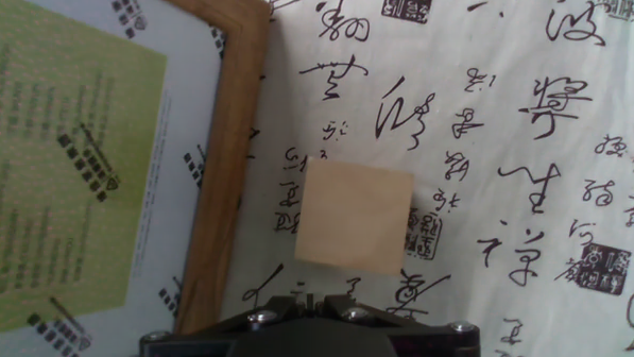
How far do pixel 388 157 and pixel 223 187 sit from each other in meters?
0.115

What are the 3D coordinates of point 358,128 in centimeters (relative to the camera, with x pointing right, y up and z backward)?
(2.9, 3.5, -33.6)

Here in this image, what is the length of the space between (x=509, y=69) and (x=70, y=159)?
276 mm

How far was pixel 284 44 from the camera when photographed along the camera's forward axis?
1.112 ft

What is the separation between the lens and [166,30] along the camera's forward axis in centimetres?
26.6

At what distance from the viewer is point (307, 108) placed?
1.109 ft

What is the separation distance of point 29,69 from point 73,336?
136 mm

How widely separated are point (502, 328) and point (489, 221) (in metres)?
0.072

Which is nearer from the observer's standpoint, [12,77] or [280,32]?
[12,77]

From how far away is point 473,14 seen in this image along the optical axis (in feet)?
1.085

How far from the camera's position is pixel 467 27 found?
0.331 m

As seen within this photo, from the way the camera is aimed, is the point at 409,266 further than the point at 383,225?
Yes

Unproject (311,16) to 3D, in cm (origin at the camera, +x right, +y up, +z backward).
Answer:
(-0.4, 11.4, -33.8)

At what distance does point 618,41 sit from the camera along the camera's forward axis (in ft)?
1.062

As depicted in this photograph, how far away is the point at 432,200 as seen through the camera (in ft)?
1.087

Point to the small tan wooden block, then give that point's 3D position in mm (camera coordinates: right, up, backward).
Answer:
(354, 217), at (22, -23, -282)

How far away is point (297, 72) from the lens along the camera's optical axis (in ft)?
1.110

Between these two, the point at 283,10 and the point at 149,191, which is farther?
the point at 283,10
